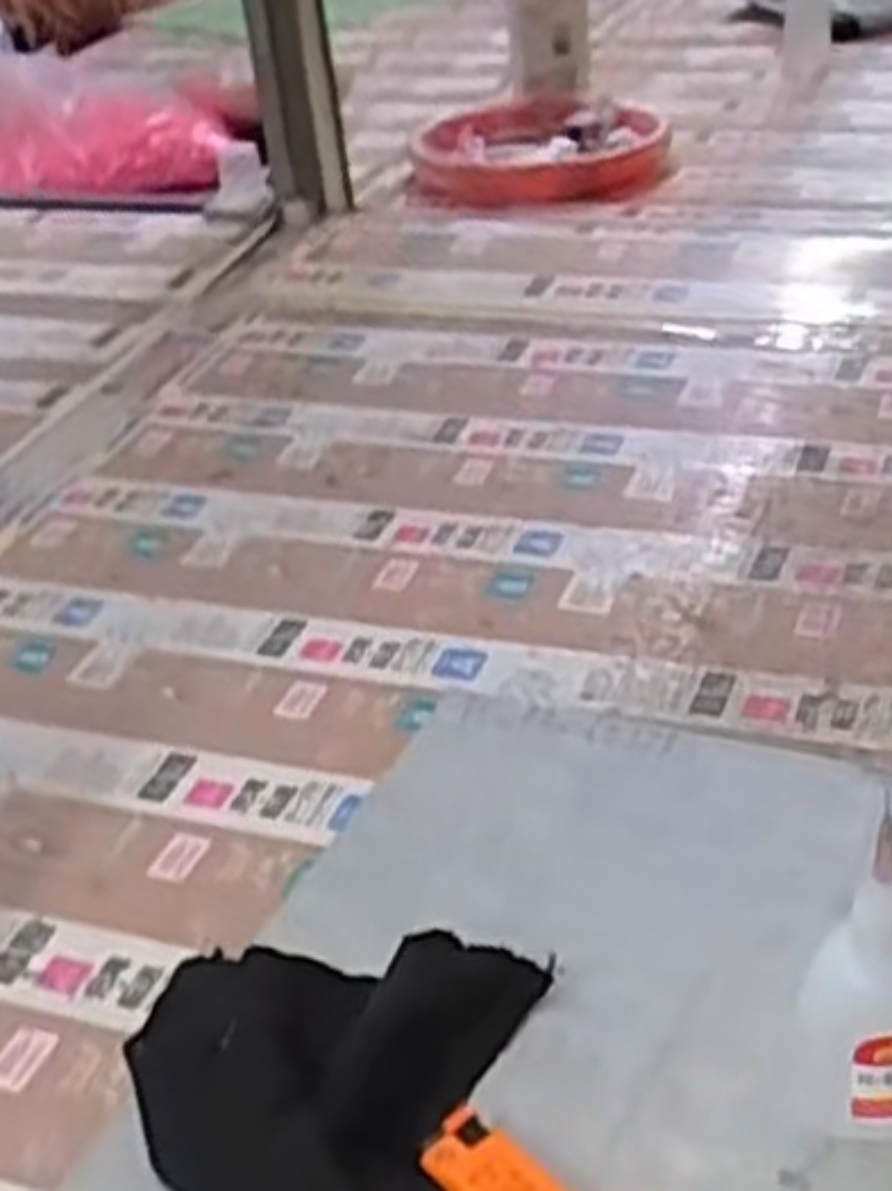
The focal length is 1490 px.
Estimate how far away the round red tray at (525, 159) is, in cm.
115.7
